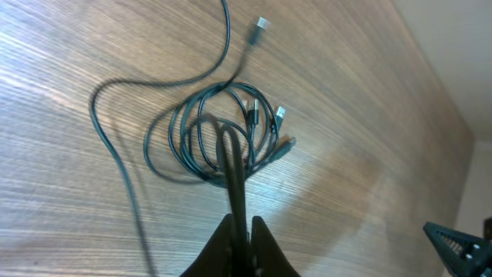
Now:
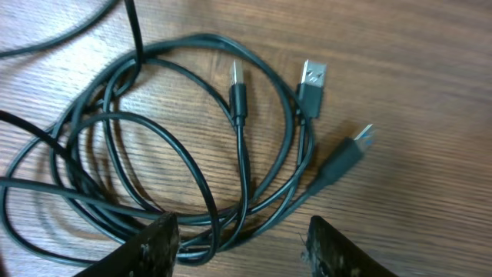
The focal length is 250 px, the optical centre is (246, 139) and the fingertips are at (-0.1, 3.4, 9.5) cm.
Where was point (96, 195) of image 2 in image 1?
[189, 152]
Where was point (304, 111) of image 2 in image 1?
[275, 127]
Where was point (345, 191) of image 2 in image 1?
[279, 164]
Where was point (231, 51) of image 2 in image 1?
[255, 95]
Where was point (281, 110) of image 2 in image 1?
[265, 125]
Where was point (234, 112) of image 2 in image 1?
[252, 121]
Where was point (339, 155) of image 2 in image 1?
[282, 148]
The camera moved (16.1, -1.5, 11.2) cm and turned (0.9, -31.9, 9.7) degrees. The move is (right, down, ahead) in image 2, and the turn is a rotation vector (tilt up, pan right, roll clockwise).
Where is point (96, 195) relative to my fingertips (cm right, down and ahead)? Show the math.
Match in image 1: (189, 152)
Lens distortion: small
With the camera's turn undone = (189, 152) rotated by (-0.9, 31.9, -9.7) degrees = (335, 154)
Shift in x = 335 - 96 = 239 px
Pixels from centre = 335 - 246 = 89 px
Depth = (focal length * move right - pixels from centre * move ahead) / shift = (250 * 16.1 - 89 * 11.2) / 239 = (4025 - 996.8) / 239 = 3028.2 / 239 = 12.7 cm
Right of the camera = (x - centre x) * depth / focal length = (96 - 246) * 12.7 / 250 = -7.6 cm
Down from the camera = (y - centre y) * depth / focal length = (195 - 139) * 12.7 / 250 = 2.8 cm
From the fingertips = (right, down, depth) - fingertips = (-7.6, 2.8, 12.7) - (-0.1, 3.4, 9.5) = (-7.5, -0.6, 3.2) cm
Between the fingers? no
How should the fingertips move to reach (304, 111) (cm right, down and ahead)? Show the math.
Match in image 1: (275, 127)
Lens distortion: small
With the camera's turn undone = (275, 127) rotated by (-0.9, 31.9, -9.7) degrees = (441, 108)
Shift in x = 441 - 304 = 137 px
Pixels from centre = 441 - 246 = 195 px
Depth = (focal length * move right - pixels from centre * move ahead) / shift = (250 * 16.1 - 195 * 11.2) / 137 = (4025 - 2184) / 137 = 1841 / 137 = 13.4 cm
Right of the camera = (x - centre x) * depth / focal length = (304 - 246) * 13.4 / 250 = 3.1 cm
Down from the camera = (y - centre y) * depth / focal length = (111 - 139) * 13.4 / 250 = -1.5 cm
From the fingertips = (right, down, depth) - fingertips = (3.1, -1.5, 13.4) - (-0.1, 3.4, 9.5) = (3.2, -4.9, 3.9) cm
Between the fingers? no
